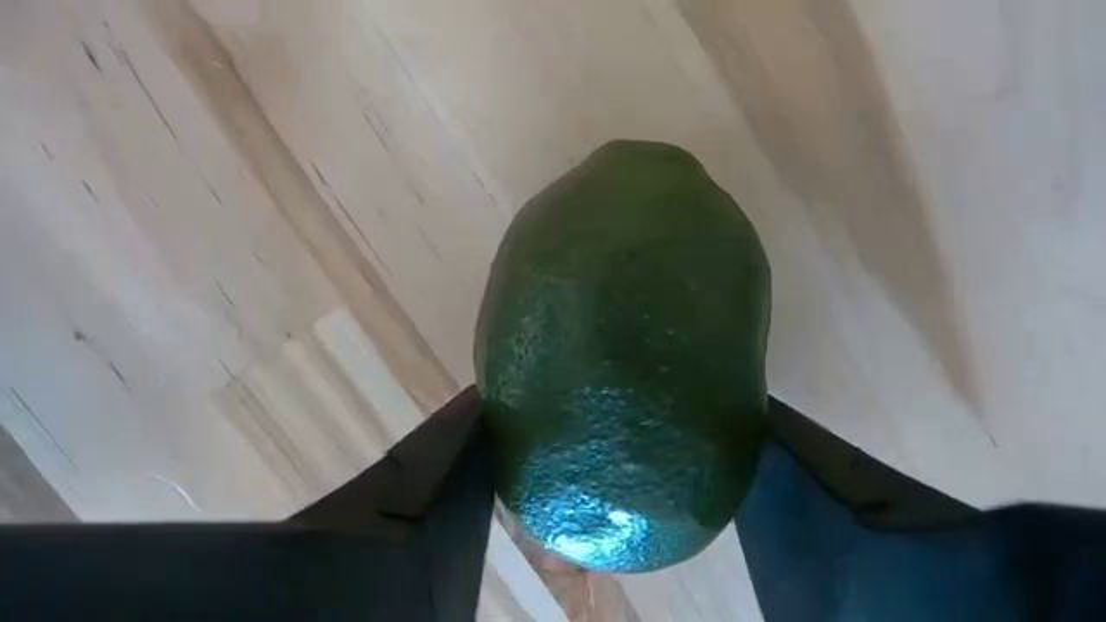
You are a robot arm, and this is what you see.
For a two-finger grasp, how wide is the green oval fruit? I need it in m. Answer: about 0.044 m
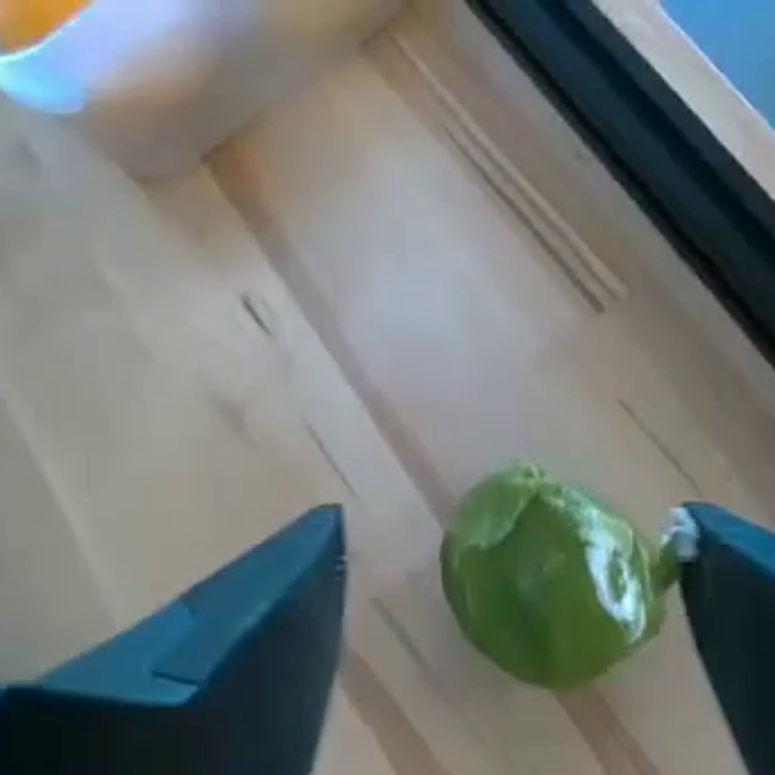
For a two-finger grasp, how wide is the green fruit? I need it in m. Answer: about 0.048 m
